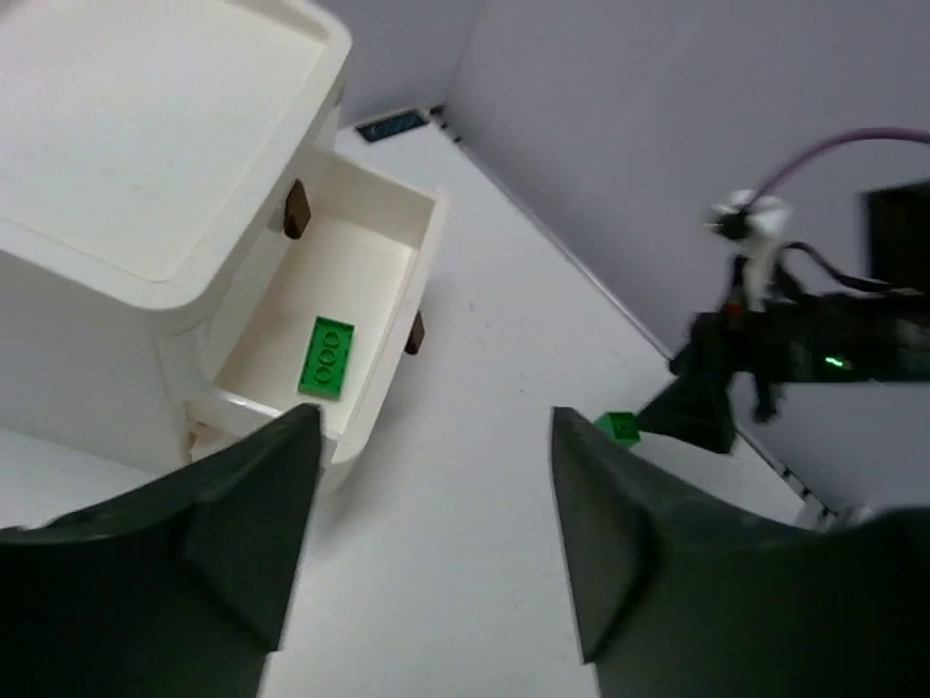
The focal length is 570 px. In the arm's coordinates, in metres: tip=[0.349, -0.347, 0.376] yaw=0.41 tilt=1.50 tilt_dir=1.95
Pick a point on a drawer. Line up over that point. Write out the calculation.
Drawer: pixel (356, 269)
Going straight down, the gripper lands at: (296, 632)
Error right in the picture ≈ 0.000 m
Error up in the picture ≈ 0.281 m
Picture right, in the arm's axes = (cos(yaw), sin(yaw)) = (cos(0.41), sin(0.41)) = (0.917, 0.399)
Picture up, in the arm's axes = (-sin(yaw), cos(yaw)) = (-0.399, 0.917)
Move = error right × picture right + error up × picture up = 0.000 × (0.917, 0.399) + 0.281 × (-0.399, 0.917) = (-0.112, 0.258) m
New position = tip + move = (0.349, -0.347) + (-0.112, 0.258) = (0.237, -0.089) m
Length of the move = √((-0.112)² + 0.258²) = 0.281 m
Lined up before moving (within 0.02 m)? 0.281 ≥ 0.02, so no
